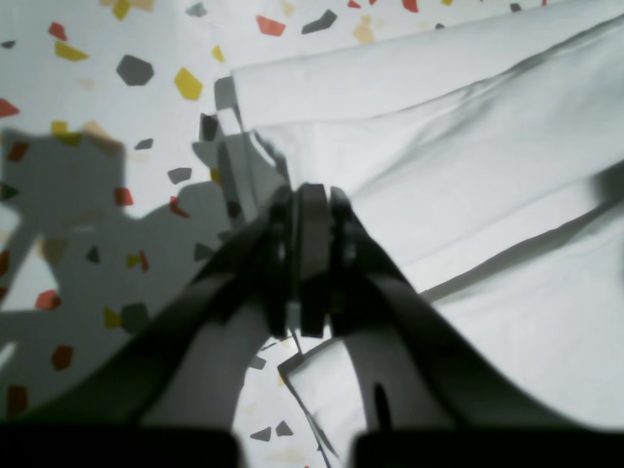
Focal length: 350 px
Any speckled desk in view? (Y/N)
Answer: Y.
